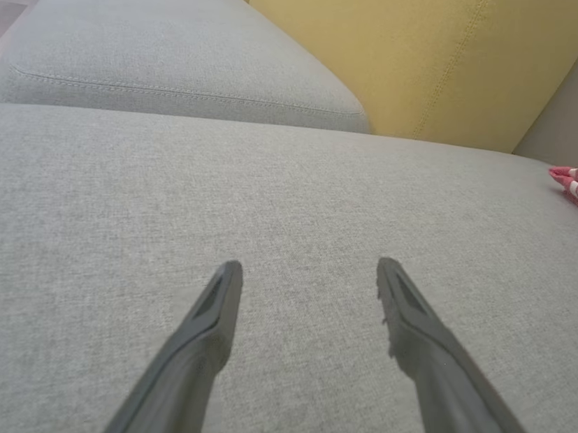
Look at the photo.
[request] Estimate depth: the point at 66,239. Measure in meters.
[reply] around 0.162 m
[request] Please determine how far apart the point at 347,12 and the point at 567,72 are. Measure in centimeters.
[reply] around 44.6 cm
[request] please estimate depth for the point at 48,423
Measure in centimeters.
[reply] around 10.4 cm
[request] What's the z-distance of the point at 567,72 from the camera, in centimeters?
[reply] around 59.9 cm
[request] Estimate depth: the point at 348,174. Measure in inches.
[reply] around 11.1 in
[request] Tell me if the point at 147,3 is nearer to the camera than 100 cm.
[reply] yes
